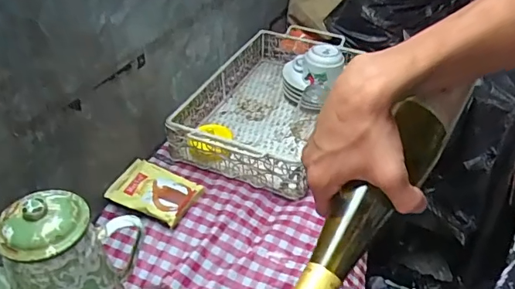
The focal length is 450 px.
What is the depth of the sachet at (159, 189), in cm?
71.2
